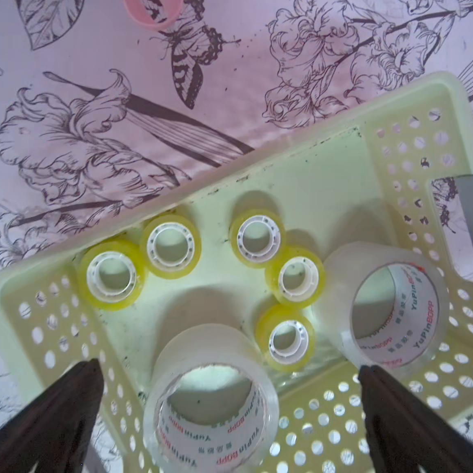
Question: If I wanted my jaws lined up with the small yellow roll near (282, 318), how far would I slide sideways in cm?
Answer: right by 4.4

Question: How far are the tips of the gripper jaws from the yellow tape roll near (171, 266) in cm? Just the number.
Answer: 12.6

Question: The small yellow roll near (282, 318): still ahead of the fingertips after they advance 23 centimeters in the direction they face?
Answer: No.

